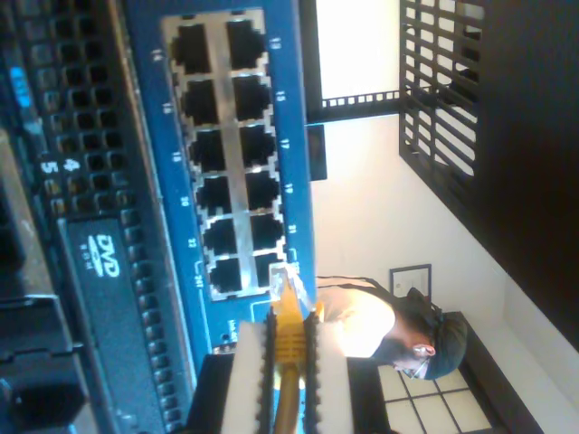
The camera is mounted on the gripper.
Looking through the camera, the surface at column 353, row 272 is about 350.3 centimetres away.
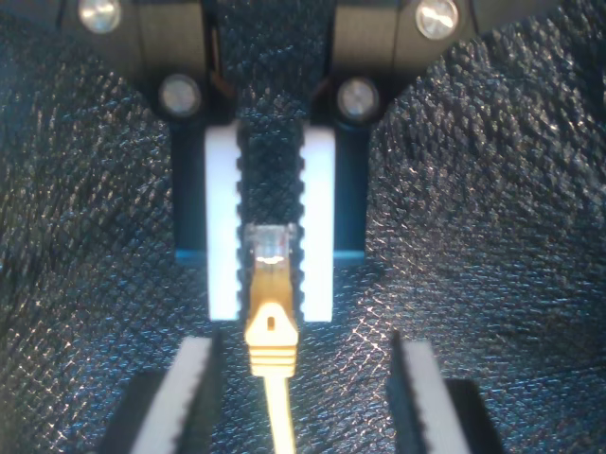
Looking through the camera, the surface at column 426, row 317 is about 40.5 centimetres away.
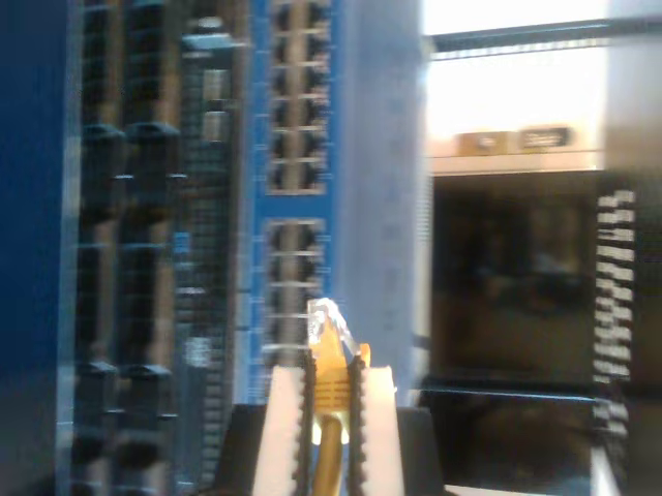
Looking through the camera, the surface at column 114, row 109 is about 28.9 centimetres away.
